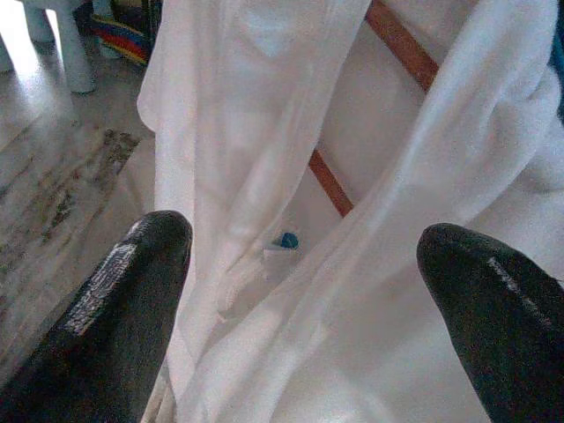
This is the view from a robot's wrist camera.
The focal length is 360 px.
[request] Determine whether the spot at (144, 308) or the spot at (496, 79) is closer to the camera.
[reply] the spot at (144, 308)
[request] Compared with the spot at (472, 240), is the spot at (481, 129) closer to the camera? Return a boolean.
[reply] false
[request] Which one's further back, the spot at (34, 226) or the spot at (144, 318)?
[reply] the spot at (34, 226)
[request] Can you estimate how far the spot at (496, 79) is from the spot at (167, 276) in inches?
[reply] ~4.1 inches
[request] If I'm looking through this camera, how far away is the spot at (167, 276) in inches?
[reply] ~3.3 inches
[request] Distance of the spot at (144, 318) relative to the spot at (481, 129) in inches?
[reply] ~4.1 inches
